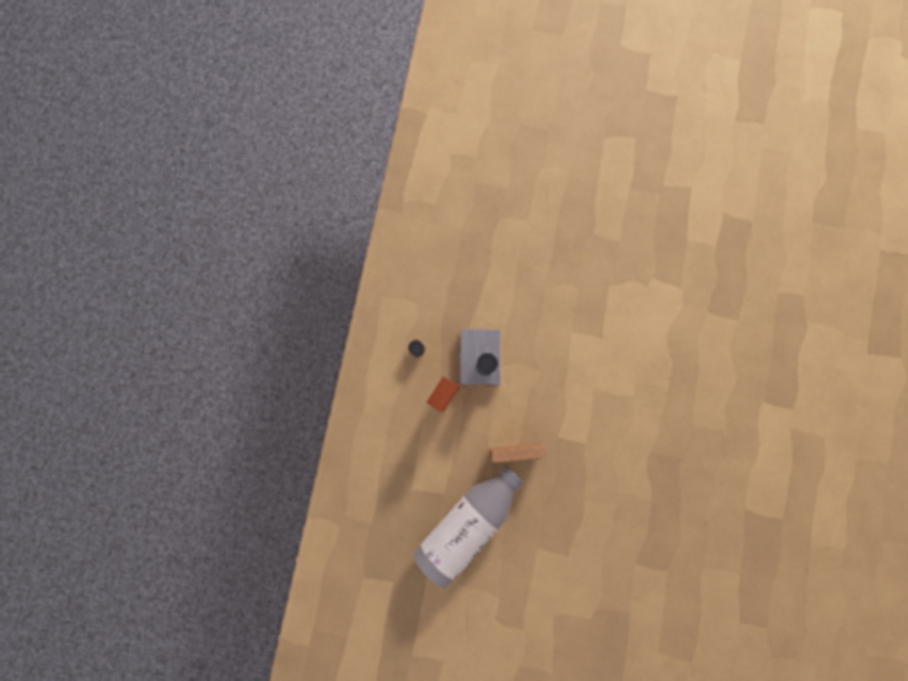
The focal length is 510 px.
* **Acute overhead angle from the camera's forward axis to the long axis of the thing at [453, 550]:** 47°
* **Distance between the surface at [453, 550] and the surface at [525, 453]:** 14.2 centimetres
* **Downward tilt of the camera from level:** 83°
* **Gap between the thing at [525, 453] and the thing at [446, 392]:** 7.5 centimetres
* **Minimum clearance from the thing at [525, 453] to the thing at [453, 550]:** 0.8 centimetres
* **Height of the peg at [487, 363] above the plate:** 5.1 centimetres
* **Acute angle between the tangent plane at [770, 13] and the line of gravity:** 90°
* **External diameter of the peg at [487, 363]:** 2.6 centimetres
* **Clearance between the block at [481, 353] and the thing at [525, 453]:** 8.0 centimetres
